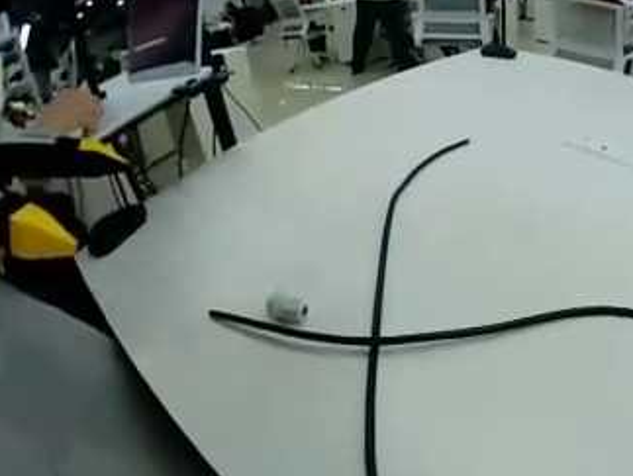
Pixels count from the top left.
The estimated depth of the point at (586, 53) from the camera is 1879 millimeters.
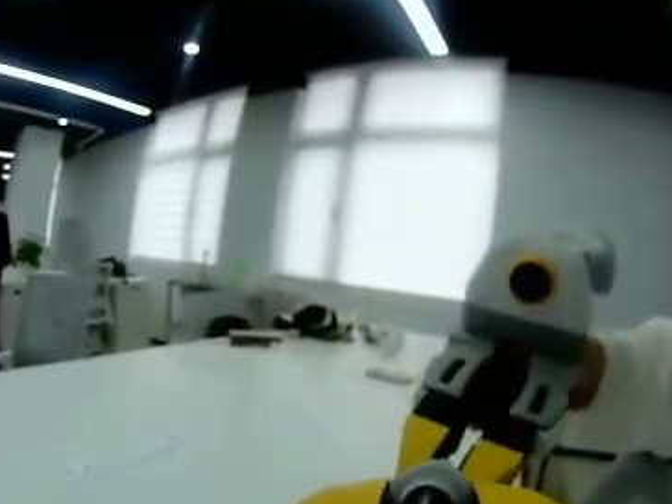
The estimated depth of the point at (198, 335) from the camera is 1639 millimeters.
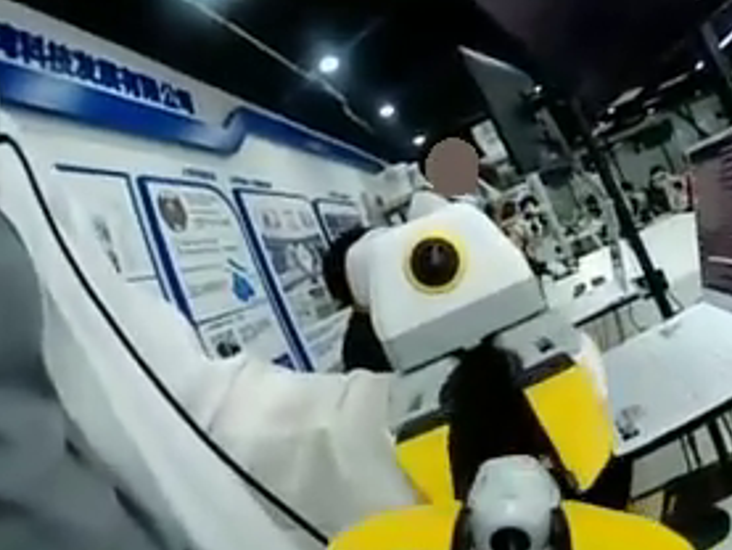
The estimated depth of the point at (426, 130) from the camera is 4898 millimeters.
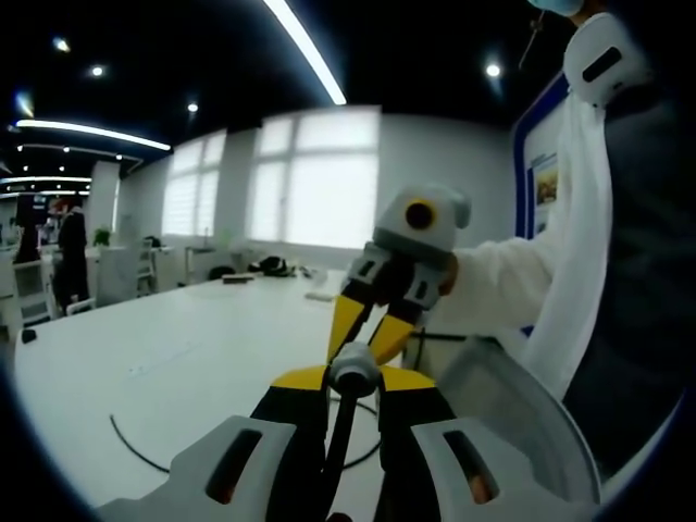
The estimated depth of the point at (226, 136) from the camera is 2751 millimeters.
